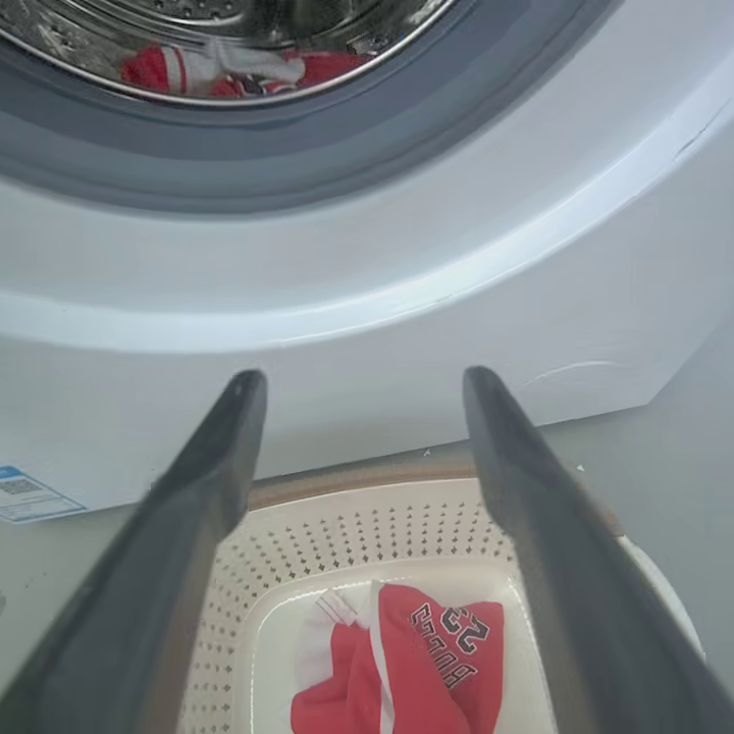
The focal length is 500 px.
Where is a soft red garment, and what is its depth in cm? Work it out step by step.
Pixel: (431, 645)
Opposite edges: (332, 659), (502, 659)
Size in the image = 502 − 332 = 170 px
Physical size ≈ 12.6 cm
Depth = focal length × physical size ÷ size in the image = 500 × 12.6 ÷ 170 = 37.1 cm
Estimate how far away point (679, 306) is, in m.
0.338
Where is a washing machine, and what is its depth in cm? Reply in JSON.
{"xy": [91, 202], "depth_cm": 22.1}
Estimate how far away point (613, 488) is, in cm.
46.9
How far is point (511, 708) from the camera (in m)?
0.373
